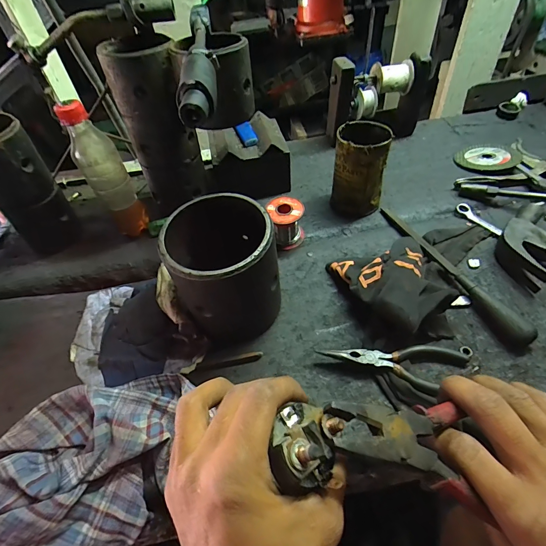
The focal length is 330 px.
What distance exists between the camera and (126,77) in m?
0.373

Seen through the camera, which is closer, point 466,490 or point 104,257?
point 466,490

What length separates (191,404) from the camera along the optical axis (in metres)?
0.213

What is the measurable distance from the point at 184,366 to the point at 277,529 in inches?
8.82

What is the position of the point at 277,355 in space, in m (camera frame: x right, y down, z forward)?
(0.005, 0.094, 0.370)

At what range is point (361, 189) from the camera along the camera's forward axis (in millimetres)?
463

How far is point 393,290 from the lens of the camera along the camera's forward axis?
338 millimetres

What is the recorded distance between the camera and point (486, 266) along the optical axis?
1.389 feet

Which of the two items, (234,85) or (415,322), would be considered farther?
(234,85)

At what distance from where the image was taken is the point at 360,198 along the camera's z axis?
474mm

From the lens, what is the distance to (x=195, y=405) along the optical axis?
8.40 inches

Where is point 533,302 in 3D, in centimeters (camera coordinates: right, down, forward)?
(30.5, 3.5, 38.3)

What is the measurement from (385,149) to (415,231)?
125mm

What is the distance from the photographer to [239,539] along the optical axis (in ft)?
0.531

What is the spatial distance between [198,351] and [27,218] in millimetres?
313

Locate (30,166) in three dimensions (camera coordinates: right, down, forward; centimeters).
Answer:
(-30.7, -13.5, 41.4)

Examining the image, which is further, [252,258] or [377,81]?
[377,81]

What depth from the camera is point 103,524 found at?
0.274 metres

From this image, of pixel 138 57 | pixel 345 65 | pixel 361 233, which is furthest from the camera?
pixel 345 65

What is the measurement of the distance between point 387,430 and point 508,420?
7.4 centimetres

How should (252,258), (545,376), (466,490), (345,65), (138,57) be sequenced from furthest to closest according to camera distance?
(345,65), (138,57), (545,376), (252,258), (466,490)

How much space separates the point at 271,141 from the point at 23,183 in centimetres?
33.6

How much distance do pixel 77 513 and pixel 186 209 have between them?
0.290 meters
